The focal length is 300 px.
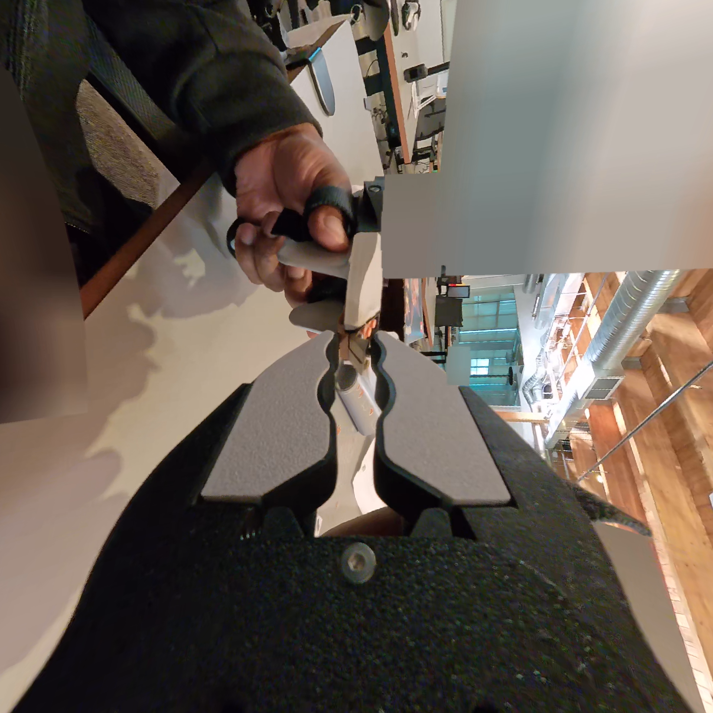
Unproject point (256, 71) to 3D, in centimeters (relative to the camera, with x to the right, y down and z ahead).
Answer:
(-6.3, -17.9, 18.8)

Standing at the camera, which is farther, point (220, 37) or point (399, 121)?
point (399, 121)

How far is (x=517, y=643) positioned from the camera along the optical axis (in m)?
0.042

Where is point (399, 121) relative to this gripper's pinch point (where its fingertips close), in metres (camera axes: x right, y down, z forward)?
(0.232, -1.247, 1.456)

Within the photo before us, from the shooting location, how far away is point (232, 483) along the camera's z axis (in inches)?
2.58

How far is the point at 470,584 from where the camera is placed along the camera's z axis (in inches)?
1.87

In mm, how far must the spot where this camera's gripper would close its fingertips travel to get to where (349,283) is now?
26

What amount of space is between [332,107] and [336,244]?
43.8cm

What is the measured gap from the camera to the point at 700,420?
287.7 cm

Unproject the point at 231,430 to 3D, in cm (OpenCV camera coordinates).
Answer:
(-3.3, 1.9, 7.8)

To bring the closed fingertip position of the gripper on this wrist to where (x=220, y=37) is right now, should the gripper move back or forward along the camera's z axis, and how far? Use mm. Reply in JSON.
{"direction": "forward", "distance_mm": 34}

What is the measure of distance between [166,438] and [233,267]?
0.145 meters

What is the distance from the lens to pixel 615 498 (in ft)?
14.621

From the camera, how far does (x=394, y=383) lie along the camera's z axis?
0.096m

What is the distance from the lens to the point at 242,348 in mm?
266

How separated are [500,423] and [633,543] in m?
0.900

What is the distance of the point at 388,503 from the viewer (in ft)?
0.251

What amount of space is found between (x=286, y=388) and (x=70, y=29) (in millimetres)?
249

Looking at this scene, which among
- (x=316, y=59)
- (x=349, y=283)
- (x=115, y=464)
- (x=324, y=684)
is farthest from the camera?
(x=316, y=59)

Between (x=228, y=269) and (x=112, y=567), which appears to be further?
(x=228, y=269)

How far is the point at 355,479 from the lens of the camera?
51.0 cm

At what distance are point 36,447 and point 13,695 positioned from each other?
10.5cm

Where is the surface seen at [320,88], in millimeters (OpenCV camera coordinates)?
(-51, -375, 419)

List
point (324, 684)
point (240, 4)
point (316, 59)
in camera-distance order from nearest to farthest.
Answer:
1. point (324, 684)
2. point (240, 4)
3. point (316, 59)

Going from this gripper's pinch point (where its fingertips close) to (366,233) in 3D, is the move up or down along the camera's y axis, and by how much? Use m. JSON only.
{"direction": "up", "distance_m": 0.056}

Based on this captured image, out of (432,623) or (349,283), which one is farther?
(349,283)

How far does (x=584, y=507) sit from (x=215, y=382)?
0.805ft
